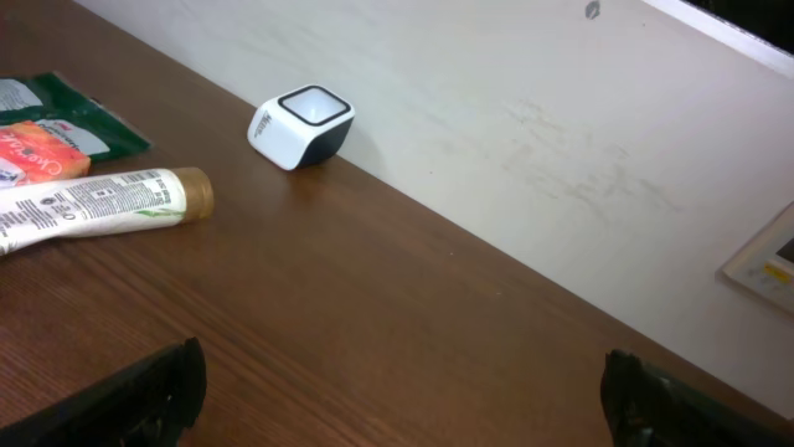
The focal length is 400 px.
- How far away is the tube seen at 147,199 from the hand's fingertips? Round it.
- About 28 centimeters.
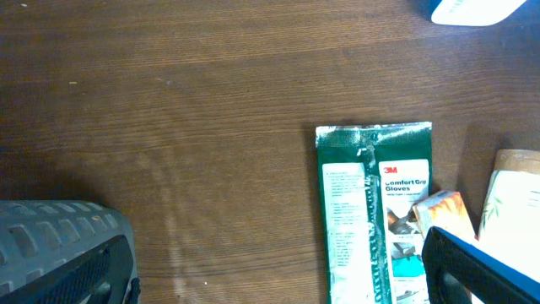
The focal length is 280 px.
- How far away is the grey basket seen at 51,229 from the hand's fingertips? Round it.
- About 23 centimeters.
